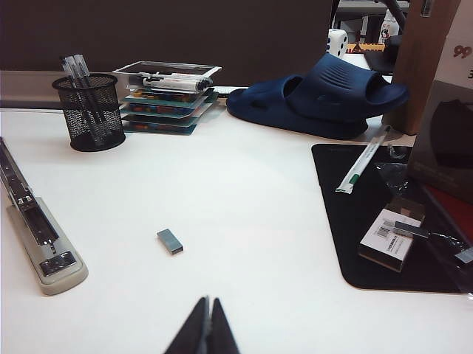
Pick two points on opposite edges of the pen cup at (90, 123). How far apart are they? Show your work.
Physical span ≈ 9.5 cm
Opposite edges: (85, 87), (94, 150)
Span in the image = √((94 − 85)² + (150 − 87)²) = 64 px
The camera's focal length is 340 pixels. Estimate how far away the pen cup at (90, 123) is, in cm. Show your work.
Depth = focal length × physical span ÷ span in the image = 340 × 9.5 ÷ 64 = 50.5 cm
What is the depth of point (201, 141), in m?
0.546
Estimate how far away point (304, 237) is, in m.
0.343
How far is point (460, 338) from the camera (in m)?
0.246
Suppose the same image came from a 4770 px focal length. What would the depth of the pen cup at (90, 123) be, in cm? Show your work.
Depth = focal length × physical span ÷ span in the image = 4770 × 9.5 ÷ 64 = 708.0 cm
